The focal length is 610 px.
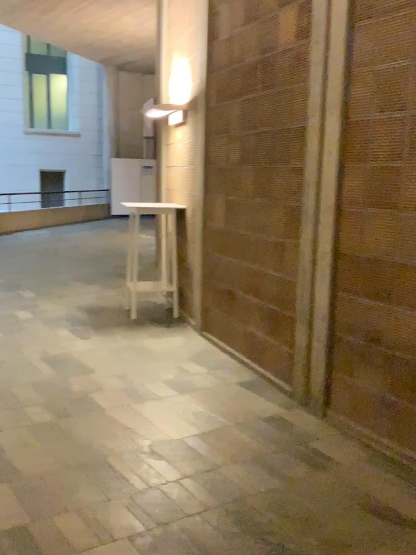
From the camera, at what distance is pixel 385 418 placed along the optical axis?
11.1ft

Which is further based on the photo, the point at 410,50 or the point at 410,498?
the point at 410,50

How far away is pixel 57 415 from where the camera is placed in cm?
372

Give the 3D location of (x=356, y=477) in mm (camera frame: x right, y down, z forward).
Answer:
(752, 1013, 3076)

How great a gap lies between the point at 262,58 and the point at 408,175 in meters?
1.74

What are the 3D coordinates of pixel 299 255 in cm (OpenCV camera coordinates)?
(60, -14, 399)

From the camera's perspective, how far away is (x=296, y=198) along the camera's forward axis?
157 inches

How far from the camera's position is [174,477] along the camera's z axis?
3005 mm

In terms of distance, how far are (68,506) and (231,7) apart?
12.6ft

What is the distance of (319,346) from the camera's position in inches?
152

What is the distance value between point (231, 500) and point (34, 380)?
2.01 metres

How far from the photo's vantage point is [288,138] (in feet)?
13.3

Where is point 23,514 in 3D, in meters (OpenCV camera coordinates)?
(-0.81, 1.04, 2.63)

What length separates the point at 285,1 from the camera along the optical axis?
160 inches

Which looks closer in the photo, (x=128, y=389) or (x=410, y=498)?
(x=410, y=498)

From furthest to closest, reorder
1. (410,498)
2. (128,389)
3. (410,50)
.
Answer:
(128,389) → (410,50) → (410,498)

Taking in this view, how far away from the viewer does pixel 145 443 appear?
3375 millimetres

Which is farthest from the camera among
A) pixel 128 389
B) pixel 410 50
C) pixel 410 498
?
pixel 128 389

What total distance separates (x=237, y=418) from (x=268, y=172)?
1.73 metres

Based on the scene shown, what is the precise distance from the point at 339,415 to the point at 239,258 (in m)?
1.59

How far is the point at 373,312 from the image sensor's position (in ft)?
11.3

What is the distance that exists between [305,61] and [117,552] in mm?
2982
